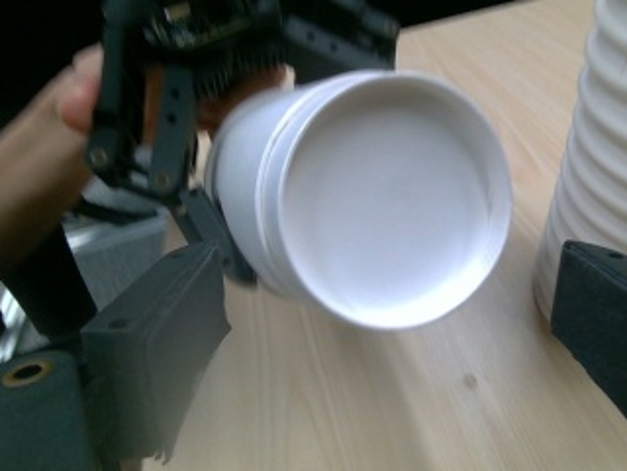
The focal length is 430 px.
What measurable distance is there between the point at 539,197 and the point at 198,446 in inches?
9.31

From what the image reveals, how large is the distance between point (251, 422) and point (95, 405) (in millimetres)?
147

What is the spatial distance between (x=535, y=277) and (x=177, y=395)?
192 millimetres

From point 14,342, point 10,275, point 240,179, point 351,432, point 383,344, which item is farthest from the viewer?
point 14,342

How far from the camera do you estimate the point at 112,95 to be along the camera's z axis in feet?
0.491

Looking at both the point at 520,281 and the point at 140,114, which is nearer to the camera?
the point at 140,114

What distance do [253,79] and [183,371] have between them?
0.139 meters

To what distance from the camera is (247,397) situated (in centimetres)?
20.5

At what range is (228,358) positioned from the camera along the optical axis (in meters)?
0.223

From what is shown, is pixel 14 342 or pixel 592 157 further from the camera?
pixel 14 342

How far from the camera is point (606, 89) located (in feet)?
0.403

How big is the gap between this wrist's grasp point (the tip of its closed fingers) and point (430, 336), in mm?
113

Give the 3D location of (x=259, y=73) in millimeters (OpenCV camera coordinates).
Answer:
(-22, -68, 180)

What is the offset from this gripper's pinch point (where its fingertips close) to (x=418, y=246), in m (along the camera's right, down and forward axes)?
(0.008, -0.004, -0.006)

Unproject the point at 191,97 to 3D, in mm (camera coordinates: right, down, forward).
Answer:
(-43, -49, 156)

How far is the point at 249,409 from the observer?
0.201m

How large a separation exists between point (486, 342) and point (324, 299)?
0.136m

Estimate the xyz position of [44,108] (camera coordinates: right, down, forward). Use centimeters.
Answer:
(-15.4, -7.3, 25.7)

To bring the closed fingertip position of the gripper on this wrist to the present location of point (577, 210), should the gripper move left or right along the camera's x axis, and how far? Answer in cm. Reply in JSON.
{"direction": "right", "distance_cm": 8.3}

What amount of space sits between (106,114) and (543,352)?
204 mm

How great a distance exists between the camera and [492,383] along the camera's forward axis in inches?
7.25

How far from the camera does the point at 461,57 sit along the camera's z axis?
40.7 cm

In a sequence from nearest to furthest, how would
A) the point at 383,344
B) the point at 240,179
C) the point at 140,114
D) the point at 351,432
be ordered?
the point at 240,179 < the point at 140,114 < the point at 351,432 < the point at 383,344

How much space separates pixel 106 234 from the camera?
129.7cm

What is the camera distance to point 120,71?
0.152 meters

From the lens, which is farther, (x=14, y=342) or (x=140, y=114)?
(x=14, y=342)

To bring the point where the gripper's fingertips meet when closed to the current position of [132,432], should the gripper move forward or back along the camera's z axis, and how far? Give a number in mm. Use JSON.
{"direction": "back", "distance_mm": 43}
